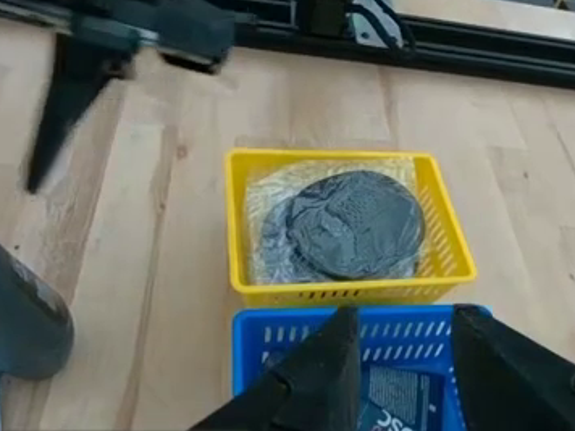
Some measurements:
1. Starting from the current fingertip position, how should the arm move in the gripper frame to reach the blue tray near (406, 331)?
0.8 in right, 4.2 in down, 7.1 in forward
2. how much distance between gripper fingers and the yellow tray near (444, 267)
9.8 in
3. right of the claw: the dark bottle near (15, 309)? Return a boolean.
False
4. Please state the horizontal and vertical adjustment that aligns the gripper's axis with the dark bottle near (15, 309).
6.4 in left, 2.2 in down
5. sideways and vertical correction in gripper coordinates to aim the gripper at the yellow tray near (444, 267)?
2.0 in right, 3.4 in down
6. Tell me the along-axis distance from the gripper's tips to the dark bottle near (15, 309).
4.4 in
